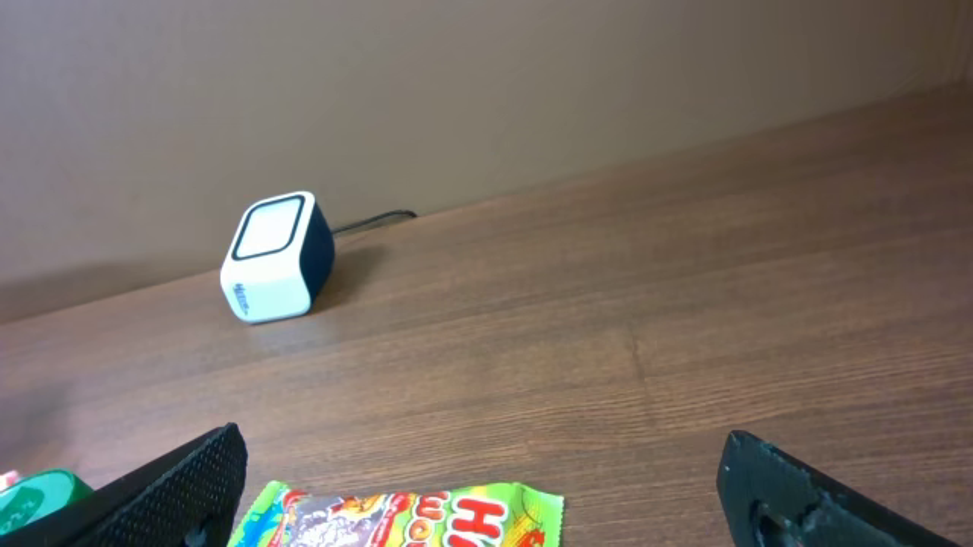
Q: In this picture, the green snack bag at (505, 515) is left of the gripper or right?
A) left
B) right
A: B
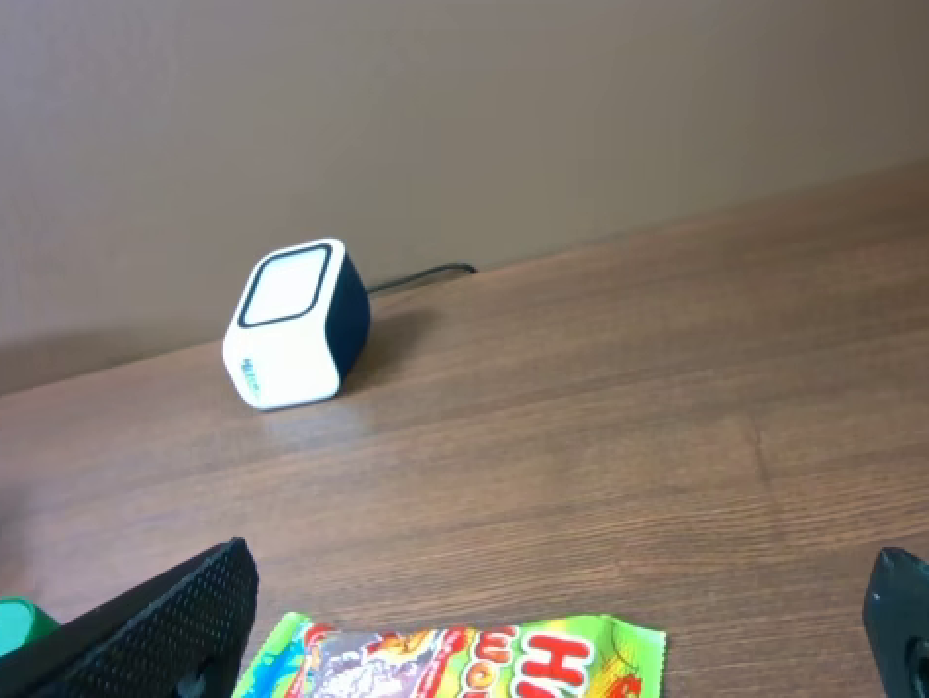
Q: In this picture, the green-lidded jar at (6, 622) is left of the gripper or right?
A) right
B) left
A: B
